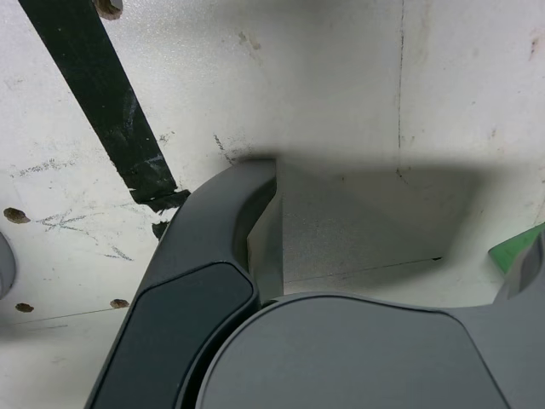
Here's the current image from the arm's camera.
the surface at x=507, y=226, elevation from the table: 0.0 centimeters
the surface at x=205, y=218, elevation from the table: 4.2 centimeters
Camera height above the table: 11.0 centimeters
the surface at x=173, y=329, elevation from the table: 7.5 centimeters
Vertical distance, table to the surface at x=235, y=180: 2.3 centimeters
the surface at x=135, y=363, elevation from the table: 8.0 centimeters
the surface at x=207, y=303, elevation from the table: 7.0 centimeters
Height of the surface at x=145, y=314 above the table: 7.0 centimeters
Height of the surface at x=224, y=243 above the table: 5.3 centimeters
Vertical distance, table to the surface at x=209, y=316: 7.3 centimeters
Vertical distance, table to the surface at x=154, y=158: 0.0 centimeters
